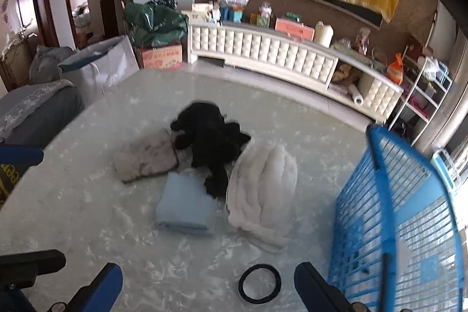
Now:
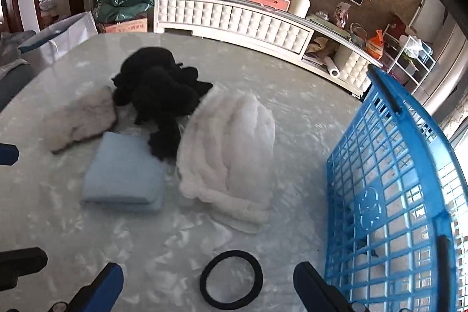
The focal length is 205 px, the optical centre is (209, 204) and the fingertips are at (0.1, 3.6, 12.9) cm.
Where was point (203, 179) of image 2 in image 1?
[244, 214]
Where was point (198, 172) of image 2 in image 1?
[240, 208]
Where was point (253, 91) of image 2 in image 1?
[281, 140]
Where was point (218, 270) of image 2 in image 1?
[251, 277]
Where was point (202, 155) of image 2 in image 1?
[243, 196]
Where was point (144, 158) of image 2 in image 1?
[201, 195]
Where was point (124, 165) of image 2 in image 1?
[187, 200]
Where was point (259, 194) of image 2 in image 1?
[282, 225]
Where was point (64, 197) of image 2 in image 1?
[135, 218]
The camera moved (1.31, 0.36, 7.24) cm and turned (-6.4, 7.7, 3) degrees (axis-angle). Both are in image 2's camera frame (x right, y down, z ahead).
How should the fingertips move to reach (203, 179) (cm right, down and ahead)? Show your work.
In image 1: (244, 214)
Lens distortion: small
Corrected for the turn = (244, 214) rotated by (6.4, -7.7, -3) degrees = (216, 190)
Parallax in x = 216 − 203 = 13 px
Pixels from centre = 216 − 209 = 7 px
Depth = (focal length × move right − pixels from centre × move ahead) / parallax = (205 × 1.31 − 7 × 7.24) / 13 = (268.55 − 50.68) / 13 = 217.87 / 13 = 16.8 cm
Right of the camera = (x − centre x) × depth / focal length = (203 − 209) × 16.8 / 205 = -0.5 cm
Down from the camera = (y − centre y) × depth / focal length = (179 − 204) × 16.8 / 205 = -2.0 cm
From the fingertips = (right, down, depth) − fingertips = (-0.5, -2.0, 16.8) − (0.1, 3.6, 12.9) = (-0.6, -5.6, 3.9) cm
Between the fingers? no
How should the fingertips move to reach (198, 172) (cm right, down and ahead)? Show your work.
In image 1: (240, 208)
Lens distortion: too large to triangulate
Estimated depth ≈ 16.3 cm
Right of the camera = (x − centre x) × depth / focal length = (198 − 209) × 16.3 / 205 = -0.9 cm
Down from the camera = (y − centre y) × depth / focal length = (172 − 204) × 16.3 / 205 = -2.5 cm
From the fingertips = (right, down, depth) − fingertips = (-0.9, -2.5, 16.3) − (0.1, 3.6, 12.9) = (-1.0, -6.1, 3.4) cm
Between the fingers? no
